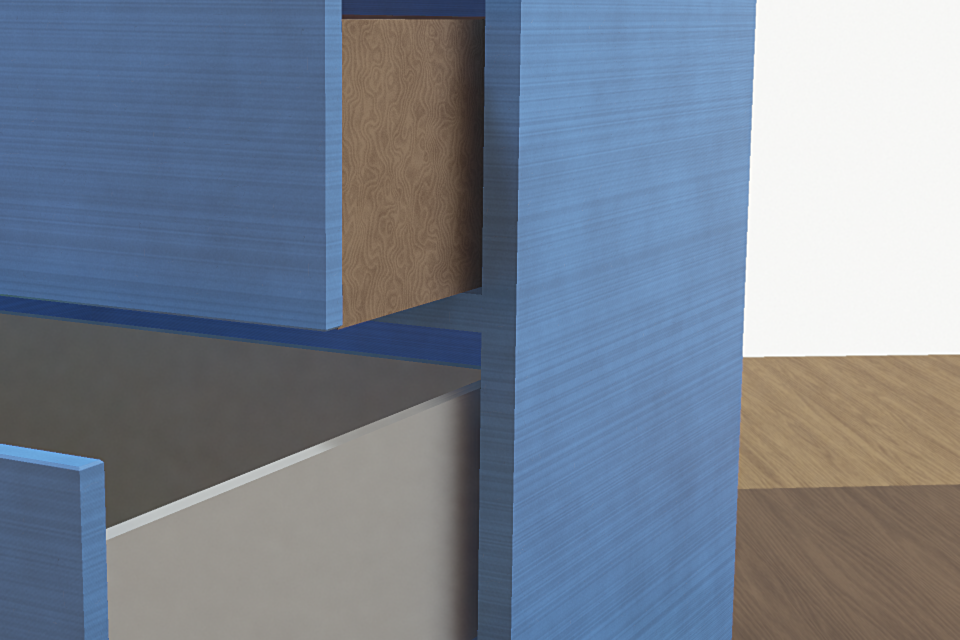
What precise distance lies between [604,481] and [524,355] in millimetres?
126

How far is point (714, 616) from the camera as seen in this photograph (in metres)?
1.06

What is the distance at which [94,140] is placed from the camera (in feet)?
2.35

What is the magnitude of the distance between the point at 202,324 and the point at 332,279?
581 millimetres

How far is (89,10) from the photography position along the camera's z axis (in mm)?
708

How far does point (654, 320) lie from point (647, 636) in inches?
6.95

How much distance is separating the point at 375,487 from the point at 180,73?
0.614 feet

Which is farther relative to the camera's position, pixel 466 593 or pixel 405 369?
pixel 405 369

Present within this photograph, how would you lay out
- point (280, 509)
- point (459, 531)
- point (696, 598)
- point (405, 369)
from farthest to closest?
point (696, 598), point (405, 369), point (459, 531), point (280, 509)

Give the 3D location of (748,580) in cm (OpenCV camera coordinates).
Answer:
(22.9, 22.2, 149.0)

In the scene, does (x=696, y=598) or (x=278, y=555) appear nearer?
(x=278, y=555)

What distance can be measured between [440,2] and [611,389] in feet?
1.15

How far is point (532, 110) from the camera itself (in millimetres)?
767

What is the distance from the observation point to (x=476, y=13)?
3.635 ft

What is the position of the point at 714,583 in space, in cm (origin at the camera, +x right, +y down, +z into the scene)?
(14.1, 15.9, 105.3)

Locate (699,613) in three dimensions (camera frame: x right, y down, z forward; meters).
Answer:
(0.130, 0.173, 1.033)

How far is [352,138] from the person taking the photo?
68.7cm

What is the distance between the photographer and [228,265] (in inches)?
27.38

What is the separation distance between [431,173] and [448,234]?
0.106ft

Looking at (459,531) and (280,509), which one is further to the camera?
(459,531)

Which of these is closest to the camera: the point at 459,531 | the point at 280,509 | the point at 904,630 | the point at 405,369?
the point at 280,509

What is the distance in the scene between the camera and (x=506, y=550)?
31.16 inches

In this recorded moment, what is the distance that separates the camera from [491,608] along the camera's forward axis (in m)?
0.80
